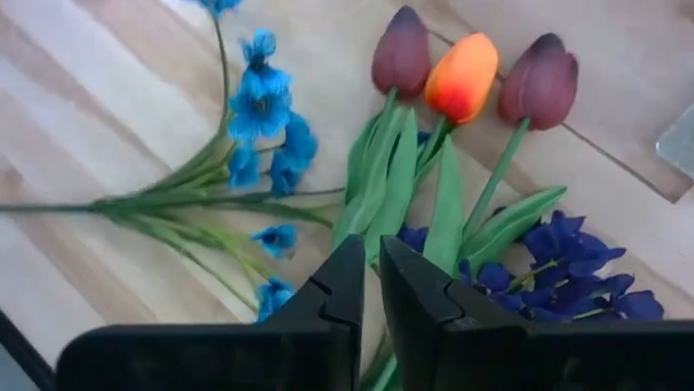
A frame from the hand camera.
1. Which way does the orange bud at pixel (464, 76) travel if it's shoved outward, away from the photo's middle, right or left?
Right.
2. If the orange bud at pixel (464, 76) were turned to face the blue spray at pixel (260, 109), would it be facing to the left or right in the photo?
Left.
